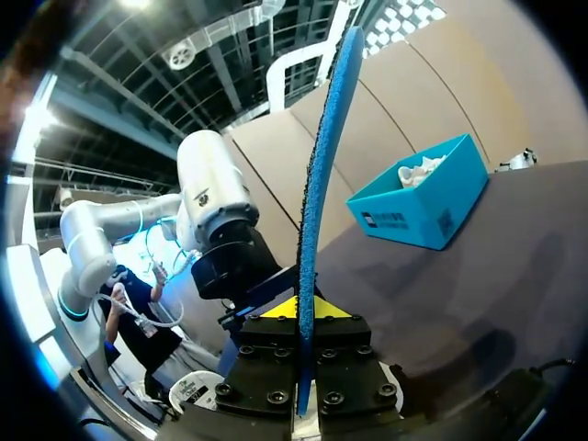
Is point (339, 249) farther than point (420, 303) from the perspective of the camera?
Yes

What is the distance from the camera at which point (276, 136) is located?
65.47 inches

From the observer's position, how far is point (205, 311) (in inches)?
68.04

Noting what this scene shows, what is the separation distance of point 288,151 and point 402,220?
1524 millimetres

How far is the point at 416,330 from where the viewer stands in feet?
0.70

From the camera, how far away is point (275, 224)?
1.59 m

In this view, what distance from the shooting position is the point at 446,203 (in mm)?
310

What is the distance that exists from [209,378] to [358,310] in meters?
0.30

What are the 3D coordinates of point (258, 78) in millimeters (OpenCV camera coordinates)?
(-1394, -4257, 4267)

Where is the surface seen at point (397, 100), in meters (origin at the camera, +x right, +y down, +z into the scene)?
(0.921, -1.278, 1.510)

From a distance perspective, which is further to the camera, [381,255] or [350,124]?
[350,124]

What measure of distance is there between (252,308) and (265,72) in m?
6.00

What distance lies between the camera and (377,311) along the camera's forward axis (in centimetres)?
31.0

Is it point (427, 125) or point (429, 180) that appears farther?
point (427, 125)

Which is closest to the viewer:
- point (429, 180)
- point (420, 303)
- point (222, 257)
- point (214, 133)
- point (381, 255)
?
point (222, 257)

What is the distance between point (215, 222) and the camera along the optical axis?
0.21 metres

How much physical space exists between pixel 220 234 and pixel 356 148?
186.0 centimetres

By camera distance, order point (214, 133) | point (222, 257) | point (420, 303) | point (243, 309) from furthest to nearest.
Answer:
point (214, 133), point (420, 303), point (243, 309), point (222, 257)

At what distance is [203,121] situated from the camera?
15.390 feet

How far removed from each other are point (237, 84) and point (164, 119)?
2.23m

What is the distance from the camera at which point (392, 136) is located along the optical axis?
5.513 ft

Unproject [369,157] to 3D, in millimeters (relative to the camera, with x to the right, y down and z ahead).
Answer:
(633, -689, 1793)

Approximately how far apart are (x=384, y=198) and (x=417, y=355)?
32.4 centimetres
